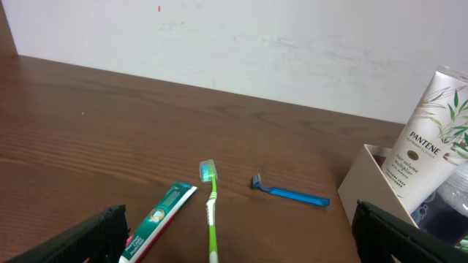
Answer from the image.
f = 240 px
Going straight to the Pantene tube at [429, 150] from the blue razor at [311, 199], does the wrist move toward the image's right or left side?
Right
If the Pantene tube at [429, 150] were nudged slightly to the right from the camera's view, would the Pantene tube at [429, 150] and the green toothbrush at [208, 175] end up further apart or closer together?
Further apart
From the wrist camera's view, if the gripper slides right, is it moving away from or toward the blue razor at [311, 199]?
Toward
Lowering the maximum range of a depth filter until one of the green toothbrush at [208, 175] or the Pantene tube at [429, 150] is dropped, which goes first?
The green toothbrush
